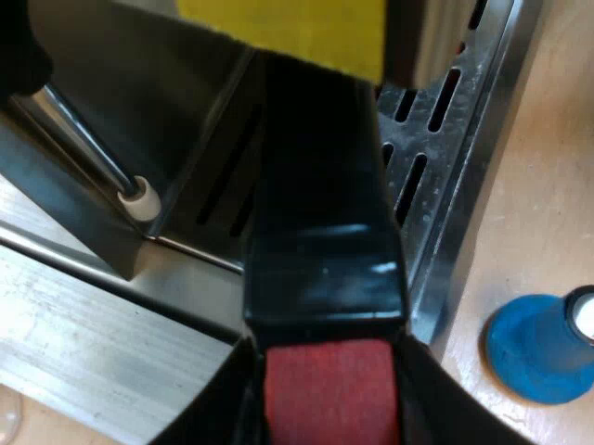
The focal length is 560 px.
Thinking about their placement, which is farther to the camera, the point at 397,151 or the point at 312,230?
the point at 397,151

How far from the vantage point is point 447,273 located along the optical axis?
23.6 cm

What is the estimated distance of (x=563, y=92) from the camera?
32.9 centimetres

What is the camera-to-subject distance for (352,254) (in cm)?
8.8

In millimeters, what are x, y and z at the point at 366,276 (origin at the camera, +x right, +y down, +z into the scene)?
(10, 6, 87)

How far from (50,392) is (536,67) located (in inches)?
12.21

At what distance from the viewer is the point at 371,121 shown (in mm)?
105

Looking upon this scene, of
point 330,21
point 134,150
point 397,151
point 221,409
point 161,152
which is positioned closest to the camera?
point 330,21

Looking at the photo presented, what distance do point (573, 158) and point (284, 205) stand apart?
0.267 m

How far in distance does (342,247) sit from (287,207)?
0.039 feet

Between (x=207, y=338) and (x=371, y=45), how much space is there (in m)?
0.188

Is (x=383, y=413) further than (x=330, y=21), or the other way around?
(x=383, y=413)

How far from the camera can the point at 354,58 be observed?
0.063 meters

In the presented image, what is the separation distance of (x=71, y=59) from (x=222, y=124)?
10.5cm

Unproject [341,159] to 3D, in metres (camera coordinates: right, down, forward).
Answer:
(0.007, -0.014, 0.100)

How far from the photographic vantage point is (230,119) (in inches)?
10.56

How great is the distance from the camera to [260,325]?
0.085 m

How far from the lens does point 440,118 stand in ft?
0.868

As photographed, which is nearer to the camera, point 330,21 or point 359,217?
point 330,21

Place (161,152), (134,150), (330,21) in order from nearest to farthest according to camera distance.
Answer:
1. (330,21)
2. (134,150)
3. (161,152)

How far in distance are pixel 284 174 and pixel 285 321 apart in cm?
2.7

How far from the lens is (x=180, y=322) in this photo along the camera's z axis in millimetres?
236

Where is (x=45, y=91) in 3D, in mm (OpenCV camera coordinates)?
(-68, -38, 148)
